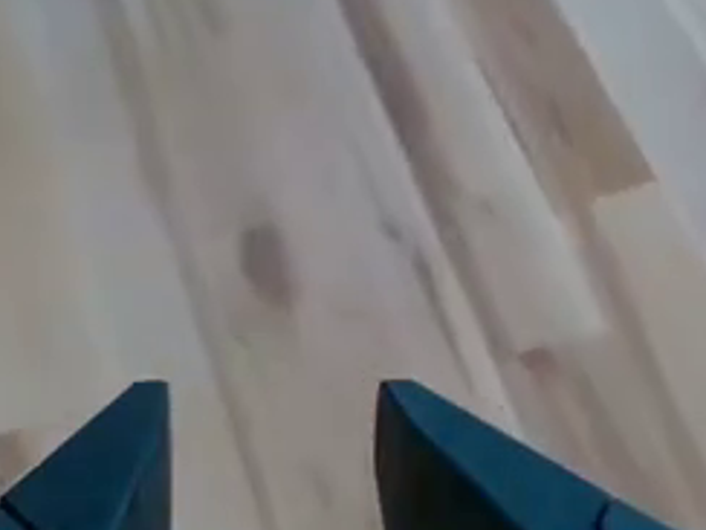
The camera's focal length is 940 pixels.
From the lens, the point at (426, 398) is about 0.099 meters away.
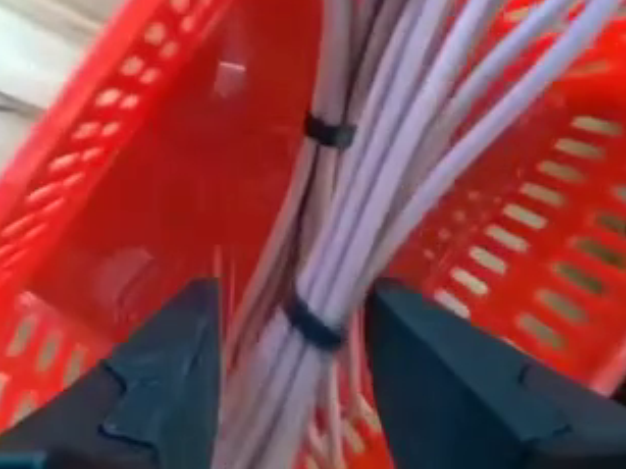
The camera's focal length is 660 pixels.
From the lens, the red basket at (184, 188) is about 0.163 meters away.
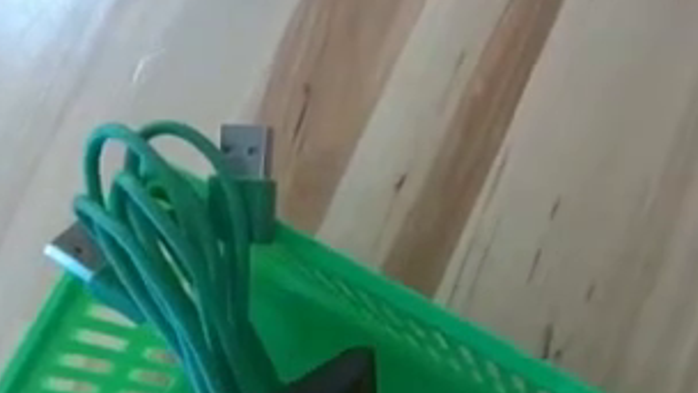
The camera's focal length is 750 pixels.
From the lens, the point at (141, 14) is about 0.282 meters away.
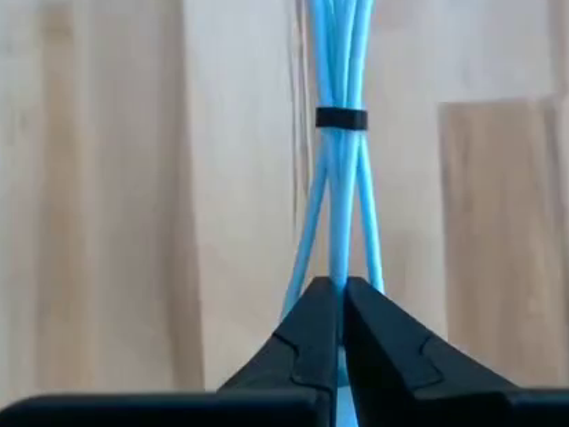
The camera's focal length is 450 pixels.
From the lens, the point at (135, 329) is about 0.171 meters away.
